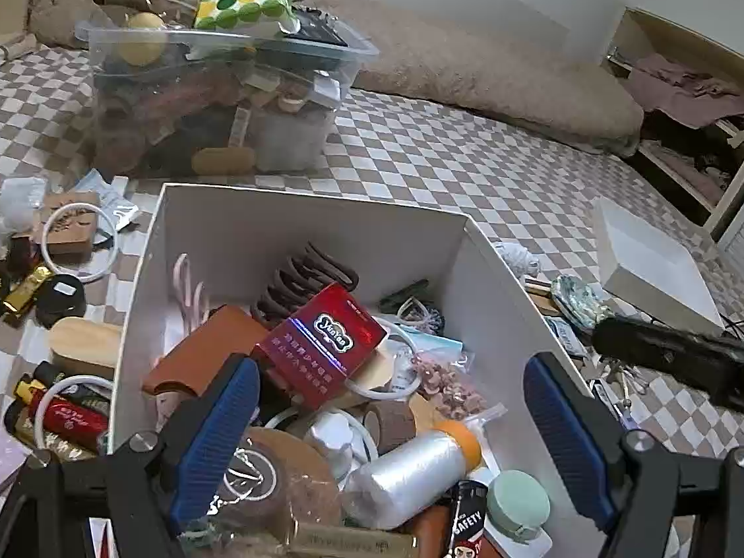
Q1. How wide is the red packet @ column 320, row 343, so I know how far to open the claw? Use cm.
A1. 5.7 cm

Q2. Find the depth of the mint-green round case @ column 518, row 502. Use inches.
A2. Close to 8.8 in.

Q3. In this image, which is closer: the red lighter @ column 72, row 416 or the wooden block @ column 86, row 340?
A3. The red lighter is the nearer one.

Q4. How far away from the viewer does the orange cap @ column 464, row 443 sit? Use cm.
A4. Depth: 23.6 cm.

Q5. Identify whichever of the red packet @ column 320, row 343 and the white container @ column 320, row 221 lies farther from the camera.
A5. The white container.

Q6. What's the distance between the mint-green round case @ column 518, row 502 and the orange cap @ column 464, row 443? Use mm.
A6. Just about 60 mm.

